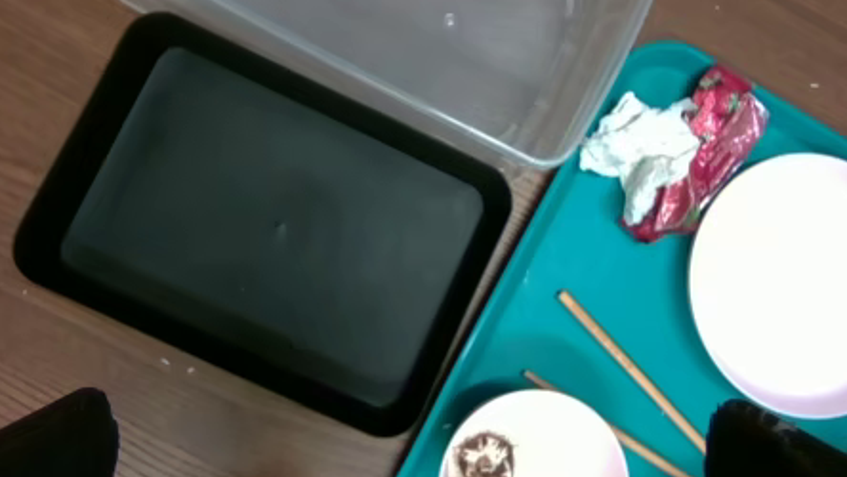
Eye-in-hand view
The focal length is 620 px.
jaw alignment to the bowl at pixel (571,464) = 104 mm right / 260 mm down.
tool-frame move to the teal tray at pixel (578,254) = 118 mm right / 153 mm down / 311 mm forward.
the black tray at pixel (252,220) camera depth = 420 mm.
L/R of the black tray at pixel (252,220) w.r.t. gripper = Left.
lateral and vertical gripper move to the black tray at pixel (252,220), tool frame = 109 mm left / 121 mm down.
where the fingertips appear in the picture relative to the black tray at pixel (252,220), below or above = Below.
